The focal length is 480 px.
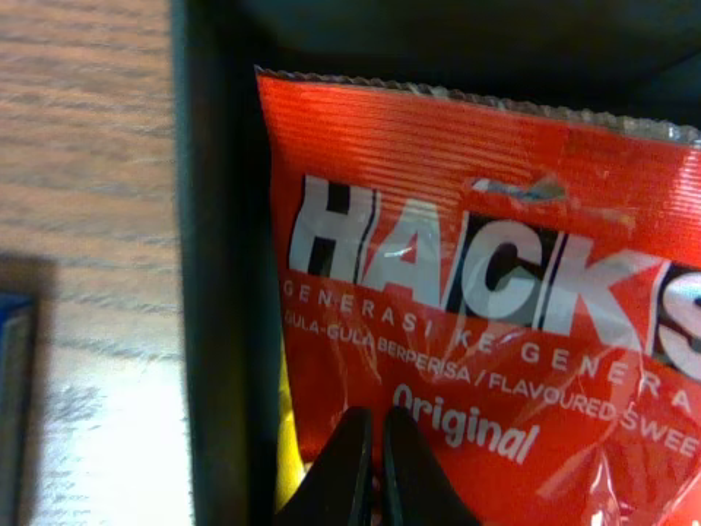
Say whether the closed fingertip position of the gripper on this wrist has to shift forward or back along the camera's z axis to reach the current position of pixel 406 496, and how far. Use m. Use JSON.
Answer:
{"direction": "back", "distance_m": 0.035}

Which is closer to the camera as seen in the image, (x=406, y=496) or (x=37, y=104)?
(x=406, y=496)

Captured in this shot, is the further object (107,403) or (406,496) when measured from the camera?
(107,403)

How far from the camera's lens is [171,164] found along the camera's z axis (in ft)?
0.479

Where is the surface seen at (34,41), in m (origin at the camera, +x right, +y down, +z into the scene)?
(-0.091, -0.064, 0.140)

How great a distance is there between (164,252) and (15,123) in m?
0.055

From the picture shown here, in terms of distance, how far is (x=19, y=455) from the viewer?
0.474 ft

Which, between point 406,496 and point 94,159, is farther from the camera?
point 94,159

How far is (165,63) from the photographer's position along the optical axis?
0.144 meters

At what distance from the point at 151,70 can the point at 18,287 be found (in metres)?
0.075

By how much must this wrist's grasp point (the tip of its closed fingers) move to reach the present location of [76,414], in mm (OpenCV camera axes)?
(-88, 13, 54)

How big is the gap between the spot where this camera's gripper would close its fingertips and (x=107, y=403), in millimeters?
96

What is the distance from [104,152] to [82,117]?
0.012m

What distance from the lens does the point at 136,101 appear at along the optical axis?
0.144 meters

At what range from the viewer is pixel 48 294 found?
0.477ft

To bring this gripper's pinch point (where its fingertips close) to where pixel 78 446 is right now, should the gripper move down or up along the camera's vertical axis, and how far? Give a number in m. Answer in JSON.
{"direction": "down", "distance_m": 0.023}

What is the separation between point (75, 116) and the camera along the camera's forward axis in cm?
14.2

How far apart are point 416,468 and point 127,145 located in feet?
0.413

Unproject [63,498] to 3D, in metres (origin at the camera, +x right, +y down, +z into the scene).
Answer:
(-0.089, 0.073, 0.150)

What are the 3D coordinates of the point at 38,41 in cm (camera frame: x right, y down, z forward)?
(-9.0, -6.4, 14.0)

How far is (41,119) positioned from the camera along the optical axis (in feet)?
0.464

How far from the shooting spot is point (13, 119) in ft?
0.462

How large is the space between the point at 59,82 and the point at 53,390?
9.2 centimetres

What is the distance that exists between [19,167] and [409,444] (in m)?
0.138

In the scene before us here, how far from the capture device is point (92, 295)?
0.147 metres
